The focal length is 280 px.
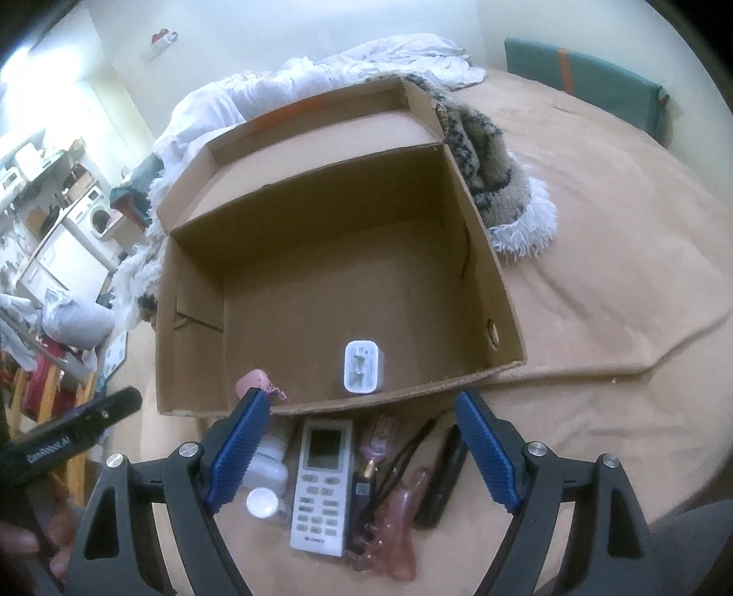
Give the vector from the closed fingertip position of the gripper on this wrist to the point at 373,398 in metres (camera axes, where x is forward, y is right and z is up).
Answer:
(0.042, 0.004, -0.014)

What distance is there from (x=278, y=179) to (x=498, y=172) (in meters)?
0.275

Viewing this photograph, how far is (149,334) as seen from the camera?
117.9 centimetres

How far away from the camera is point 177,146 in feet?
1.450

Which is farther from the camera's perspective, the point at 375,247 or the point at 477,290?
the point at 375,247

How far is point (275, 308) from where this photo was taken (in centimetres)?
30.2

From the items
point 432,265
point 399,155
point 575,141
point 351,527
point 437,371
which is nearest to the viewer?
point 351,527

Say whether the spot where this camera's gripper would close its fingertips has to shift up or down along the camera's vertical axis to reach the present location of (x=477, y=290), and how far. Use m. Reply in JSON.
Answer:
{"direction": "up", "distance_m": 0.059}

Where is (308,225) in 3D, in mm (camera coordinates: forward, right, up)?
(282, -60, 97)

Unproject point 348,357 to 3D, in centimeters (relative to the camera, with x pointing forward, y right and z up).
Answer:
(22.8, -1.3, -3.3)

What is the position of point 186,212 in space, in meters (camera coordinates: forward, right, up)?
(0.254, -0.201, 0.119)

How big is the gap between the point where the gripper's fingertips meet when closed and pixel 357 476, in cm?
11.8

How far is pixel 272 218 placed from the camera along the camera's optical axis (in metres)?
0.258

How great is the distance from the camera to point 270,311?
0.993 feet

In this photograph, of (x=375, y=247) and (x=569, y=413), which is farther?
(x=375, y=247)

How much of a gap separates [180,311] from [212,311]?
0.178 feet

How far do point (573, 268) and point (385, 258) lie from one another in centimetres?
22.2

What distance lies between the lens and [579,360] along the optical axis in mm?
208

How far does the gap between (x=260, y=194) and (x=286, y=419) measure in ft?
0.675

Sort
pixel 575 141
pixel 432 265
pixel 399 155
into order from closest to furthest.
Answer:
pixel 399 155
pixel 432 265
pixel 575 141

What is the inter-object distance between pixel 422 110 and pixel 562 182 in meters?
0.286

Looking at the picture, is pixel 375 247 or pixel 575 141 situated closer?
pixel 375 247

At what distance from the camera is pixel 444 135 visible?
0.635 ft

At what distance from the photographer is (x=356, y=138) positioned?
239 mm

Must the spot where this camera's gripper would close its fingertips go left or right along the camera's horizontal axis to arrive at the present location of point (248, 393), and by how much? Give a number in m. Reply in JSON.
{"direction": "left", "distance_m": 0.048}

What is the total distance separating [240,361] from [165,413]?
0.114 m

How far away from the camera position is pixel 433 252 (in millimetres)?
282
